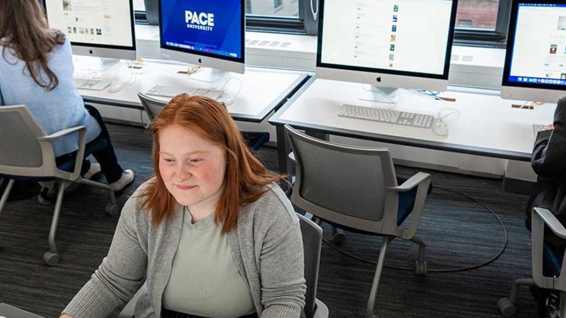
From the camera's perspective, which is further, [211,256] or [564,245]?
[564,245]

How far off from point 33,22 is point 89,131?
0.63 m

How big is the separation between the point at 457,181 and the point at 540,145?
136 centimetres

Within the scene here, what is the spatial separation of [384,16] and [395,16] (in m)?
0.05

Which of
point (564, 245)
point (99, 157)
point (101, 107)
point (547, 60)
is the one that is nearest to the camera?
point (564, 245)

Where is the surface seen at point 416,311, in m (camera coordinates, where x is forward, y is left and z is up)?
(2.41, -0.57, -0.65)

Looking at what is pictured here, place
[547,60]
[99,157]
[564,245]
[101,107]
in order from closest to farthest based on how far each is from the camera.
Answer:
[564,245], [547,60], [99,157], [101,107]

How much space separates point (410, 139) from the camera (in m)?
2.36

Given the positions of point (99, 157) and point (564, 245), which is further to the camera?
point (99, 157)

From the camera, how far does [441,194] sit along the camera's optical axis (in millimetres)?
3306

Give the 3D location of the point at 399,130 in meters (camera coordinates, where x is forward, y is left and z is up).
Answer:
(2.45, -0.51, 0.12)

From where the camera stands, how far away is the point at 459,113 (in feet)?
8.60

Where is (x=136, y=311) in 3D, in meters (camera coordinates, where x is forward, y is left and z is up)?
(1.50, 0.39, -0.40)

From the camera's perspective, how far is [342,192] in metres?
2.21

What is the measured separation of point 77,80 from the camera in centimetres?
325

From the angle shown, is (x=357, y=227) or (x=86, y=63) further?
(x=86, y=63)

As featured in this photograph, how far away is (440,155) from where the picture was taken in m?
3.50

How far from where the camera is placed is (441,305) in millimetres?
2440

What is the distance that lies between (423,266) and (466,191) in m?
0.89

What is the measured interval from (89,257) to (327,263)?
3.90ft

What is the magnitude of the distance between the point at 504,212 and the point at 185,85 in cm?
189

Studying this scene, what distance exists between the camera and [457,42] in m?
3.54

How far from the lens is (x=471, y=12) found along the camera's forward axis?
344 centimetres
